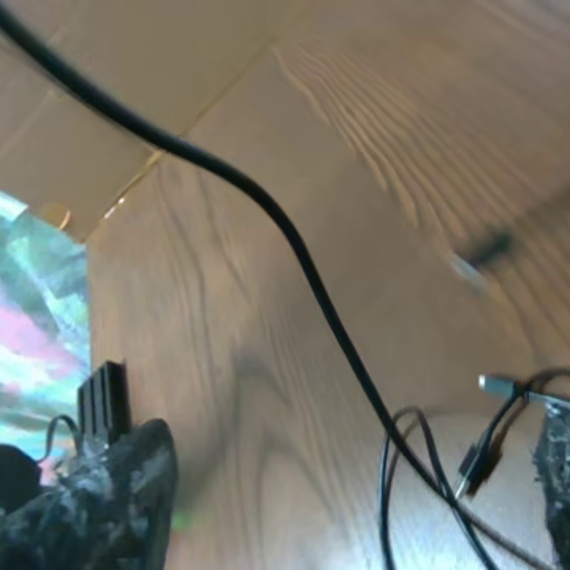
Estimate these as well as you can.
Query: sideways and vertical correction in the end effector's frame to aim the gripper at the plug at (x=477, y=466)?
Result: Right by 0.084 metres, then down by 0.172 metres.
